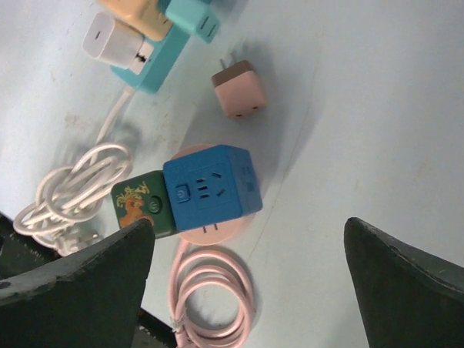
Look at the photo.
If the image were flipped left-to-right, on which side of the plug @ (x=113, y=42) would the blue cube socket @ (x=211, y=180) be, right or left? Return JSON. -> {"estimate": "left"}
If I stand where the camera is, which way do I move my hand to go from the blue cube socket to the plug, right or left? Return JSON. -> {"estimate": "left"}
If one arm comes in from the left edge of the photo and another from the right, which arm is nearer to the green cube @ (x=141, y=199), left or right? Return JSON. -> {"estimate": "left"}
